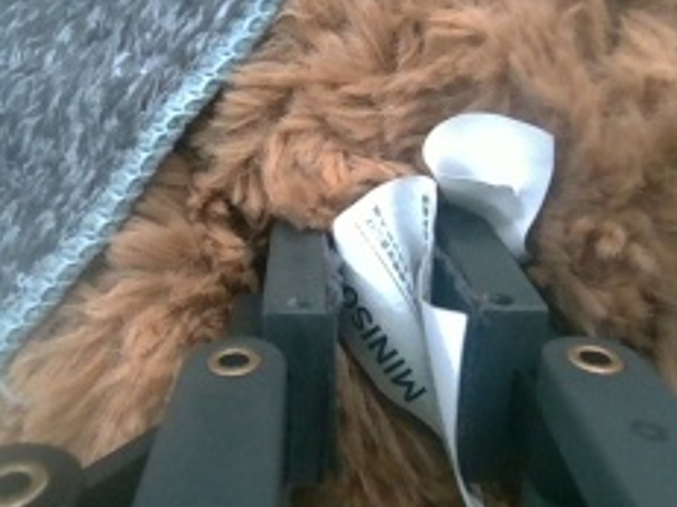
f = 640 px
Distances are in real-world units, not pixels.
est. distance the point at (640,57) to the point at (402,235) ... 3.9 cm
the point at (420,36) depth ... 9.2 cm
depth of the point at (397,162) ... 9.2 cm
